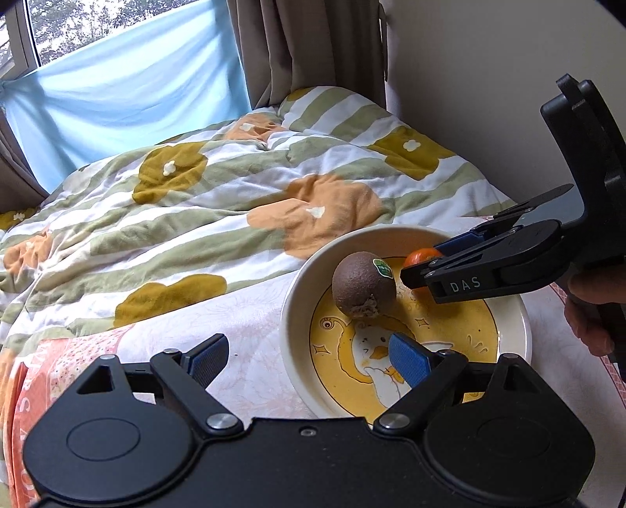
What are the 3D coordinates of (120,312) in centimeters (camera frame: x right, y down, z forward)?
(-38.3, 8.3, 50.2)

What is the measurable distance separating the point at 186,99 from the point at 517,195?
1357mm

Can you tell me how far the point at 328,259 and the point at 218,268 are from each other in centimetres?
34.1

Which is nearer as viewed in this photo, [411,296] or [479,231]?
[479,231]

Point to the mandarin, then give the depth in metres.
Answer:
(421, 256), 0.223 metres

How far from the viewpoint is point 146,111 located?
3.345 feet

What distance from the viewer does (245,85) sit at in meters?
1.015

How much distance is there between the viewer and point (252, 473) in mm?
46

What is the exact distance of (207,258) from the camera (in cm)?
54.7

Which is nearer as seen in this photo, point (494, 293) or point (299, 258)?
point (494, 293)

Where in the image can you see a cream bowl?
(297,296)

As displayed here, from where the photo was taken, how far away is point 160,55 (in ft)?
2.848

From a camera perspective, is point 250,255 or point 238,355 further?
point 250,255

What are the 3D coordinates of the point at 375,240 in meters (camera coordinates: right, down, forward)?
(0.062, -0.028, 0.264)

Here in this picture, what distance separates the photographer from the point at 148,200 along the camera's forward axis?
0.702 metres

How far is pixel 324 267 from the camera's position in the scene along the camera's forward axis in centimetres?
24.8

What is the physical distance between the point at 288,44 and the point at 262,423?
3.650ft

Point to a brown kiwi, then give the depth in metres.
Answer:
[361,285], 0.210 metres

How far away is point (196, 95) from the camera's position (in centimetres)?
107.2

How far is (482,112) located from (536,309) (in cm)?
80.0
